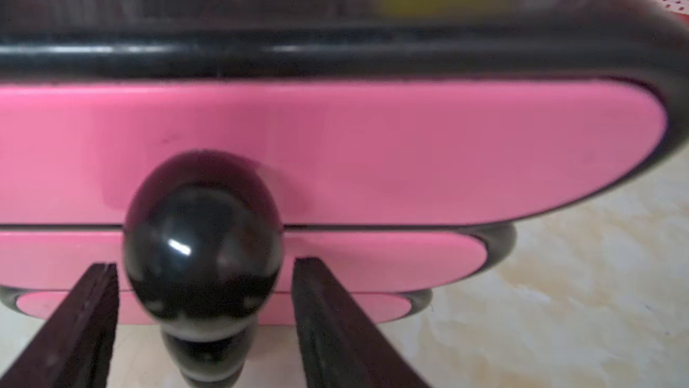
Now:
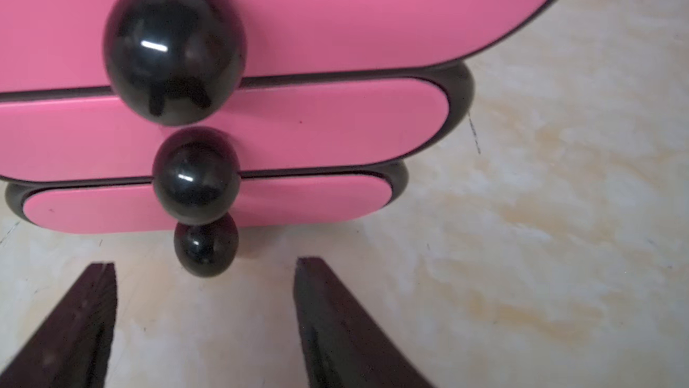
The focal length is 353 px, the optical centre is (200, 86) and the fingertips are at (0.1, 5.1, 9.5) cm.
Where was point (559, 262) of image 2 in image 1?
[559, 326]
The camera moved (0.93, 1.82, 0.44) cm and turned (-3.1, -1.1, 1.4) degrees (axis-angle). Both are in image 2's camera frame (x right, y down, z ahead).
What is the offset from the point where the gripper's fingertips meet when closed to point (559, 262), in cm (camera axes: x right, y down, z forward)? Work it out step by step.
Same point in image 1: (559, 326)
Lens distortion: small, but non-square pixels can throw off triangulation
Depth ≈ 18.5 cm
Right of the camera ≈ 18.8 cm
Down from the camera ≈ 8.6 cm
From the fingertips = (right, down, depth) − fingertips = (18.8, 8.6, 18.5) − (0.1, 5.1, 9.5) = (18.7, 3.5, 9.0) cm
Is that point where the fingertips would close? no
